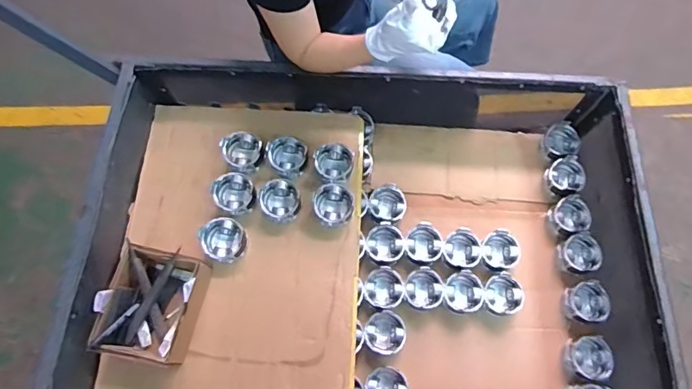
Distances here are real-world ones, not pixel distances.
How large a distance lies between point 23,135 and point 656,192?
2373 mm

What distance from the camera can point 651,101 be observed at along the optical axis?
5.954ft

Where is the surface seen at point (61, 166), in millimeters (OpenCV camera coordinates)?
(-1036, -103, 1668)

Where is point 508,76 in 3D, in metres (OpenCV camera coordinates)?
(0.363, -0.263, 0.995)

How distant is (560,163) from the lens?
3.650 ft

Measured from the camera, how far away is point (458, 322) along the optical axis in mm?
1015

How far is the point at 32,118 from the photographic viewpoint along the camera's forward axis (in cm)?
169.0

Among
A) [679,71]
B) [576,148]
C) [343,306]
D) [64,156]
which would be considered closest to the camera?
[343,306]

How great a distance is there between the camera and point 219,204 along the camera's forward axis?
96.2 cm

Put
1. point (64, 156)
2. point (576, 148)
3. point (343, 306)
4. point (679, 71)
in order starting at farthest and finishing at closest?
point (679, 71) > point (64, 156) > point (576, 148) > point (343, 306)

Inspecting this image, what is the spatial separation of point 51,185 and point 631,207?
1770 millimetres

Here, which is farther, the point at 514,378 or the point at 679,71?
the point at 679,71

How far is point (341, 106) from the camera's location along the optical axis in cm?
113.9

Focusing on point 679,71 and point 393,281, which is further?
point 679,71

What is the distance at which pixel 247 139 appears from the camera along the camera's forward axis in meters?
1.023

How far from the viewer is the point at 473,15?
1141 mm

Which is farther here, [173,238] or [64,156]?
[64,156]

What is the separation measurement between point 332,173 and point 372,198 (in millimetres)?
128

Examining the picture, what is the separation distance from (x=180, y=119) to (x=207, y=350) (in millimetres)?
524

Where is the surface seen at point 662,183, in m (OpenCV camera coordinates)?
(1.251, -0.045, 1.752)

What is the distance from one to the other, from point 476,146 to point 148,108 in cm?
80.2

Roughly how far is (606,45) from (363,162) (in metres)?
1.645

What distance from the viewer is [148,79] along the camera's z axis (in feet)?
3.320
